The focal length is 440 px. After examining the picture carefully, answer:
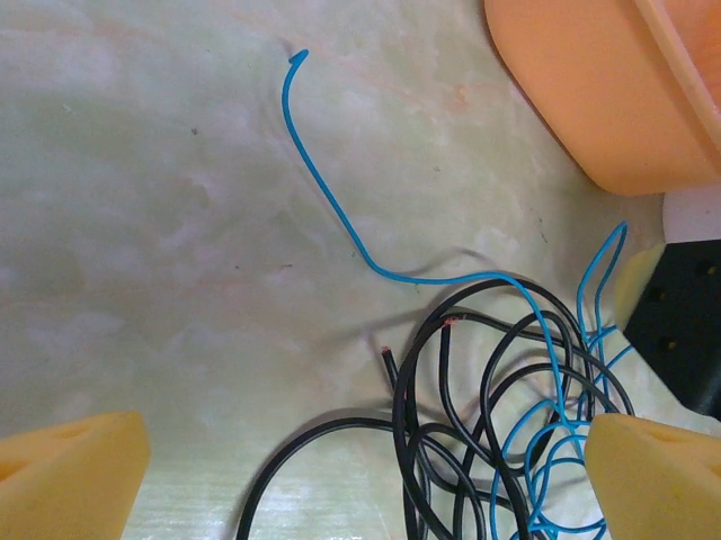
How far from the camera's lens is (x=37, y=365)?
0.102 metres

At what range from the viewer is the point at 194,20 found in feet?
0.419

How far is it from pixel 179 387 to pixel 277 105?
0.089 metres

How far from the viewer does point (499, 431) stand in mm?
179

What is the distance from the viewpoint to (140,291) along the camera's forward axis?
0.115m

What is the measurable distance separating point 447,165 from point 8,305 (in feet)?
0.480

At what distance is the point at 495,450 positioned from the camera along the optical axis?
160 millimetres

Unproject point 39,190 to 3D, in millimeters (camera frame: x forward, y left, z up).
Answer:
(105, 77, 19)

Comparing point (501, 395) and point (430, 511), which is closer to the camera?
point (430, 511)

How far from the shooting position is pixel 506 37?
0.183 metres

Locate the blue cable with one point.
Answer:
(338,214)

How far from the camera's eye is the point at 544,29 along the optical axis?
0.553ft

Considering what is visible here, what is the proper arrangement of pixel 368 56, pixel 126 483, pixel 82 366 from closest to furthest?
1. pixel 126 483
2. pixel 82 366
3. pixel 368 56

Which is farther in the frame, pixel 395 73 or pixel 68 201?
pixel 395 73

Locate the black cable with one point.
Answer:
[451,371]

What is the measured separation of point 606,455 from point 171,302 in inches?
4.23

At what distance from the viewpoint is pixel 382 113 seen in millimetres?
161

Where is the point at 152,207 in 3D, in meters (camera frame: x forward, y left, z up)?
(0.118, 0.056, 0.017)
